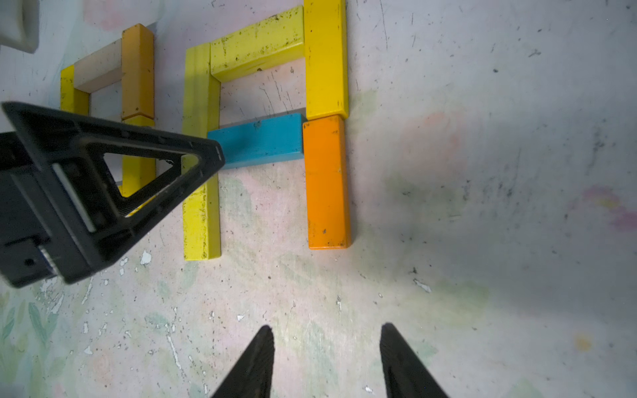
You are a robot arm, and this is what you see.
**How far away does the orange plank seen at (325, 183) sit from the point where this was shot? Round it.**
The orange plank seen at (325, 183) sits 6 inches from the camera.

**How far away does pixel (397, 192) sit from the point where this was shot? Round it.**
Pixel (397, 192) sits 6 inches from the camera.

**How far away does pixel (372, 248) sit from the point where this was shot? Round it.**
Pixel (372, 248) sits 6 inches from the camera.

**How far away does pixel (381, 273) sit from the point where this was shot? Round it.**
Pixel (381, 273) sits 6 inches from the camera.

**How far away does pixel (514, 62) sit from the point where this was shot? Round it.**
Pixel (514, 62) sits 5 inches from the camera.

